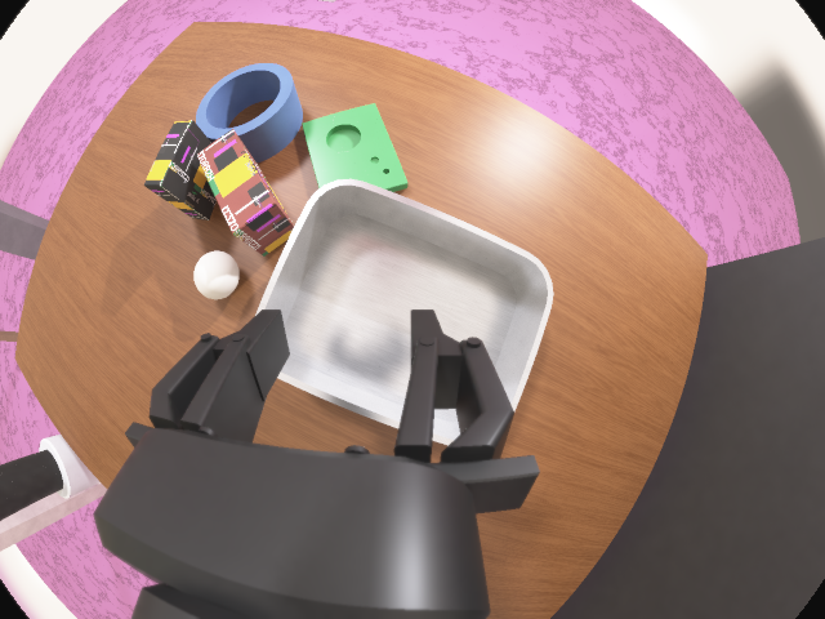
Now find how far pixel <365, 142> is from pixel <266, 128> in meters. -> 0.090
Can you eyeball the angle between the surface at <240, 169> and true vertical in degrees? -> 90
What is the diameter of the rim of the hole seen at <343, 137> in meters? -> 0.033
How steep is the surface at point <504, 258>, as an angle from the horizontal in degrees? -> 90
